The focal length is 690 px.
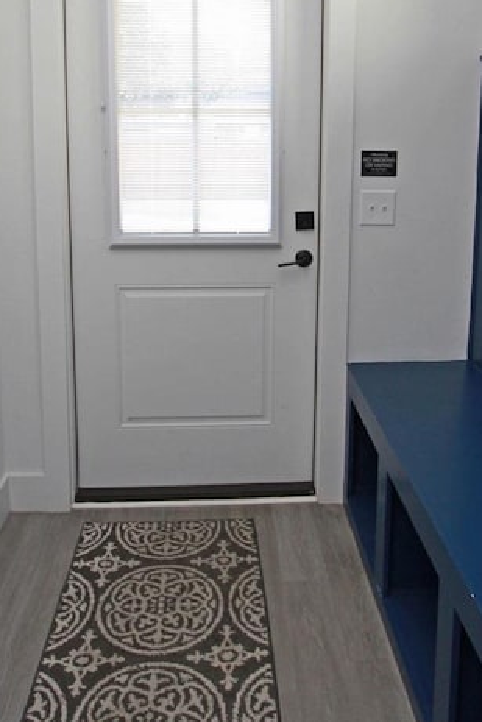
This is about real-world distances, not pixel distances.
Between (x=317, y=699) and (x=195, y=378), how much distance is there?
111 cm

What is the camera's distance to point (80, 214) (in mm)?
2381

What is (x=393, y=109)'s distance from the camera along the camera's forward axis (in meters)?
2.25

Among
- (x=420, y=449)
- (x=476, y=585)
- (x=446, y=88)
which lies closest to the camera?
(x=476, y=585)

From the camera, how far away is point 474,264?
7.95 ft

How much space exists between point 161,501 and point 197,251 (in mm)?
938

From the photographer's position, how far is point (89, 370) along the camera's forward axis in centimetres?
258

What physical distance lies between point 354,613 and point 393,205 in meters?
1.29

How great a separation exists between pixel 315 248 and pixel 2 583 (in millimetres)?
1466

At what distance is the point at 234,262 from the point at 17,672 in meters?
1.35

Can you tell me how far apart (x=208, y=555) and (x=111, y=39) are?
1.73 meters

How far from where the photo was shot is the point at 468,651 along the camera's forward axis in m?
1.51

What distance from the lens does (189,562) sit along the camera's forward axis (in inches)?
93.3

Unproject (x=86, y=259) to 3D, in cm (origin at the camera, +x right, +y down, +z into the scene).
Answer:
(-55, -37, 244)

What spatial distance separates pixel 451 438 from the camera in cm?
195

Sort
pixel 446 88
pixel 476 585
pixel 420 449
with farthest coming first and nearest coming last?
pixel 446 88 > pixel 420 449 > pixel 476 585

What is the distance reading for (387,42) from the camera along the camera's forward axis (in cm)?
218

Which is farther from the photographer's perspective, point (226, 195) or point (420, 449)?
point (226, 195)

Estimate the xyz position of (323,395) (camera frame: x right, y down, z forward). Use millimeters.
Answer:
(301, 105, 2564)

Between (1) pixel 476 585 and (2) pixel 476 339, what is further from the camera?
(2) pixel 476 339

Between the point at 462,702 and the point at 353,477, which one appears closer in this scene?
the point at 462,702

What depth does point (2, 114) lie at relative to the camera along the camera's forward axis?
2.21 m

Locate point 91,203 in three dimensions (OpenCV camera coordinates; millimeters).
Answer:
(-526, -560, 2370)
